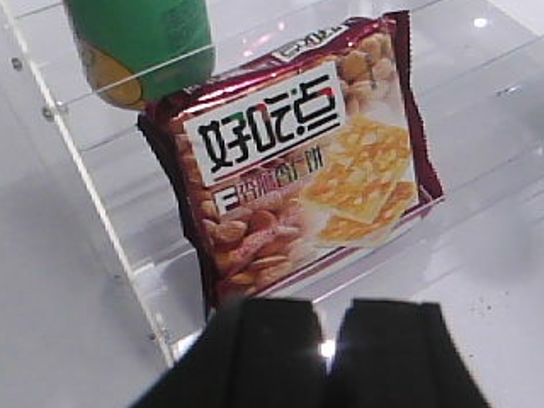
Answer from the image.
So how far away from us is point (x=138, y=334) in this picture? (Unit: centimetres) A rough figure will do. 45 centimetres from the camera.
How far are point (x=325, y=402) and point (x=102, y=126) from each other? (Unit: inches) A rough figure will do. About 19 inches.
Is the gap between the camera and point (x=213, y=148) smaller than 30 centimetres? nope
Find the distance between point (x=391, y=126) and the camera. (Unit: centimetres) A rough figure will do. I'd say 43 centimetres.
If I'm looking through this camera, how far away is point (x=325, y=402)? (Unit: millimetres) 96 millimetres from the camera.
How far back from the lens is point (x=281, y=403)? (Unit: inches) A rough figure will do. 4 inches from the camera.
